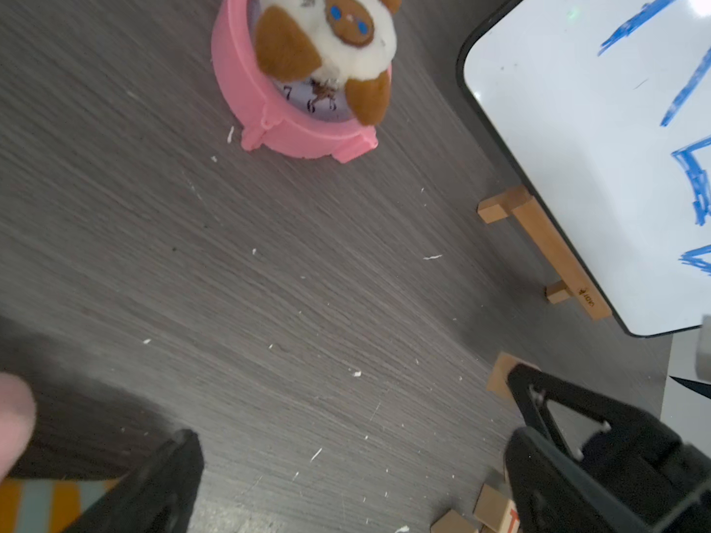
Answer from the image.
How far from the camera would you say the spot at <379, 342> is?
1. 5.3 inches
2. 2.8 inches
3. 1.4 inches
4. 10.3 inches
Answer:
4
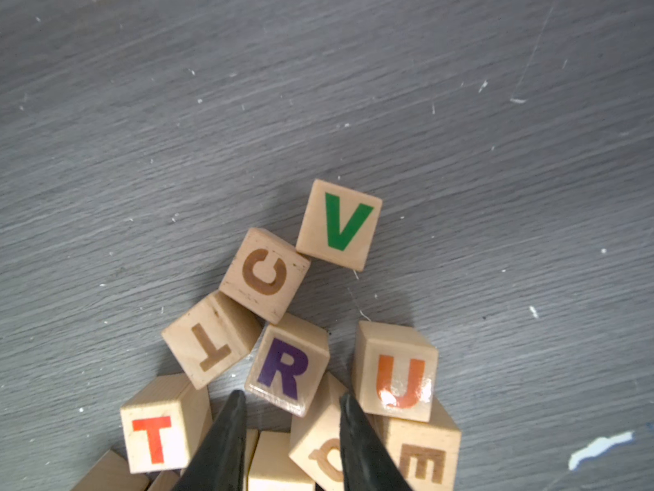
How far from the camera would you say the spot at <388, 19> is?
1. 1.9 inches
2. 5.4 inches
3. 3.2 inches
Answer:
2
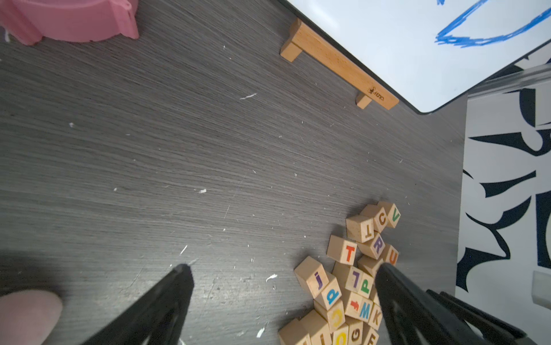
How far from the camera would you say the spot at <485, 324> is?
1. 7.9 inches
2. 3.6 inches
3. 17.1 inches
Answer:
1
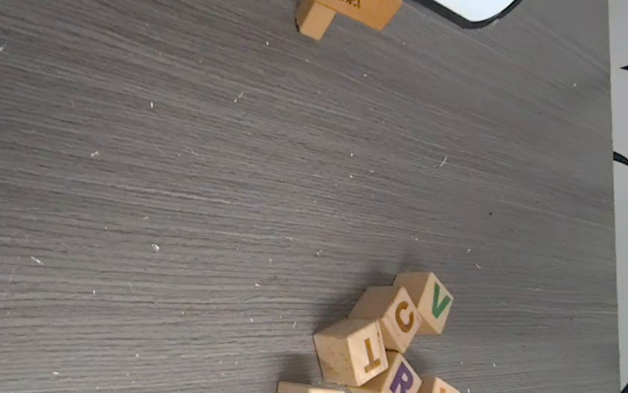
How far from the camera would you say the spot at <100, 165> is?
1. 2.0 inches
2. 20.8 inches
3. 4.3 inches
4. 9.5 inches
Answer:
4
